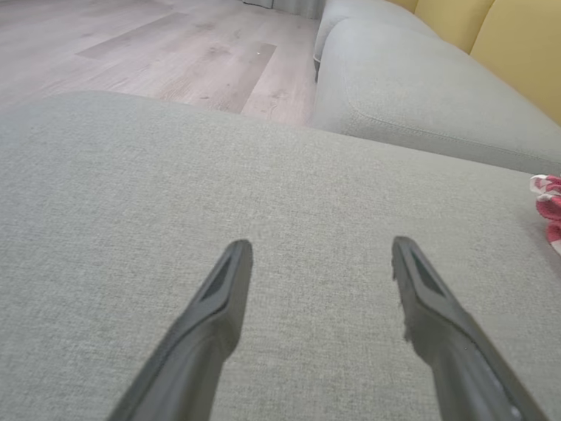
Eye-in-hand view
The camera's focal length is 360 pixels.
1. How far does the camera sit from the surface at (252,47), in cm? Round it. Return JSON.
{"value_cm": 219}
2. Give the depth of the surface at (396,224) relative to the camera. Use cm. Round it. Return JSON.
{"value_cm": 29}
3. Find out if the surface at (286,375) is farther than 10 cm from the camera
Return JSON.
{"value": true}
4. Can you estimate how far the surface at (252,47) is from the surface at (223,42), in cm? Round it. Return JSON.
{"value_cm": 17}
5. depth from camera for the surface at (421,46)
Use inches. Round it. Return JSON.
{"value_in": 45}
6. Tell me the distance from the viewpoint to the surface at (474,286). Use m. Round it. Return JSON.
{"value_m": 0.24}
